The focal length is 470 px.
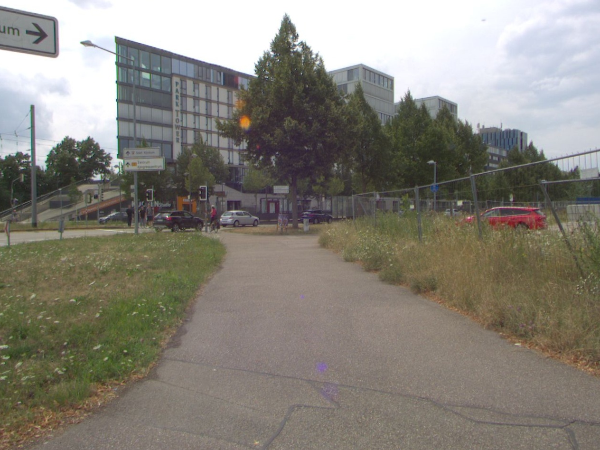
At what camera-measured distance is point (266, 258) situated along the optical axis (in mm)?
14077

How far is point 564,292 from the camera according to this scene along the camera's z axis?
5864 millimetres

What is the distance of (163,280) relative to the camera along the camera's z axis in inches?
337

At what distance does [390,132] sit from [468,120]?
467 inches

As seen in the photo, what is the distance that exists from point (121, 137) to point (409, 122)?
162ft

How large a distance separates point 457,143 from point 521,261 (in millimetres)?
44036

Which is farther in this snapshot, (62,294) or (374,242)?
(374,242)

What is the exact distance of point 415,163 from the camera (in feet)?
150

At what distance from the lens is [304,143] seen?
3033cm

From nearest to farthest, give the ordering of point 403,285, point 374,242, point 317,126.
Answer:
point 403,285 < point 374,242 < point 317,126

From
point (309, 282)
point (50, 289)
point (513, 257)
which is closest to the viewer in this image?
point (513, 257)

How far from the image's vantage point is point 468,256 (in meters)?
7.30

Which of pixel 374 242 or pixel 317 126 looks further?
pixel 317 126

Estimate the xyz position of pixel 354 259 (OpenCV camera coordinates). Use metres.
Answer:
(1.48, 0.90, 12.88)

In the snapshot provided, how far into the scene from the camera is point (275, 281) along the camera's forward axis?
9633 mm

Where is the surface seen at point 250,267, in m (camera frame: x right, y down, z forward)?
(-1.33, 1.07, 12.31)

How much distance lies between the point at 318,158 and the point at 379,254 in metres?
24.9

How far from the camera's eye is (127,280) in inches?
347

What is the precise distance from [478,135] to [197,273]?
175ft

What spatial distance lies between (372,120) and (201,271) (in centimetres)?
3464

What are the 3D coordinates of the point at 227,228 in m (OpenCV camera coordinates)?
(-5.61, 0.27, 35.52)

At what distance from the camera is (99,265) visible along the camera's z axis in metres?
10.8

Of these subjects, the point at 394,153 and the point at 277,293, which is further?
the point at 394,153
